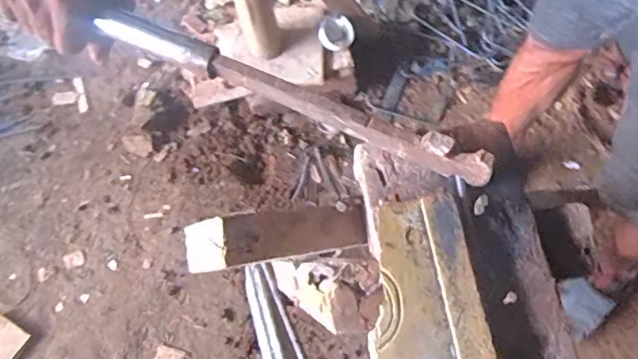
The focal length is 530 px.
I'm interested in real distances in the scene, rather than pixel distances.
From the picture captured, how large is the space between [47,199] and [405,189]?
1075 millimetres

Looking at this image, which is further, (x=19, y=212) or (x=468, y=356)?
(x=19, y=212)

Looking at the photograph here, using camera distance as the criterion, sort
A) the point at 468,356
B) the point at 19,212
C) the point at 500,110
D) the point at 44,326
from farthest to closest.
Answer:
the point at 19,212 > the point at 44,326 > the point at 500,110 > the point at 468,356

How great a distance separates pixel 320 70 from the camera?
3.799 feet

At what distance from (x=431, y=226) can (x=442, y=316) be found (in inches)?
2.32

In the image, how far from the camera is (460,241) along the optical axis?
0.350 meters

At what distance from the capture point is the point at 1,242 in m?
1.182

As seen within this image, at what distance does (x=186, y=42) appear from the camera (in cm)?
40.6

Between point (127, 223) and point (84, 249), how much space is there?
0.343 feet

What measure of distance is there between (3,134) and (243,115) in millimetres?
578

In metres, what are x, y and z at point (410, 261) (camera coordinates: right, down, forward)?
(0.060, 0.054, 0.348)

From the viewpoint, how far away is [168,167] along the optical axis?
122.7 cm

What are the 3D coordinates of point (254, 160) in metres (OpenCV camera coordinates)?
(-0.148, -0.044, 1.232)

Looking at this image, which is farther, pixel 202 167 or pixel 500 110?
pixel 202 167

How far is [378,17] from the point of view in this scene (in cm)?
139.3

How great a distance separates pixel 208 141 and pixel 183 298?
35.8cm

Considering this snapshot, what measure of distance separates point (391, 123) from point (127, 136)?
0.631m

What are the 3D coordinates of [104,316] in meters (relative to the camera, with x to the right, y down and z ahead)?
(-0.434, 0.277, 1.086)

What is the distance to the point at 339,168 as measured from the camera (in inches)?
48.32

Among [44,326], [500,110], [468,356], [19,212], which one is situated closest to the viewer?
[468,356]

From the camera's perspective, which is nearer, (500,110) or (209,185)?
(500,110)

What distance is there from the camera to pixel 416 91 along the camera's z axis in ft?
4.295

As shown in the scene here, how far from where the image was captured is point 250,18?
99.5 cm
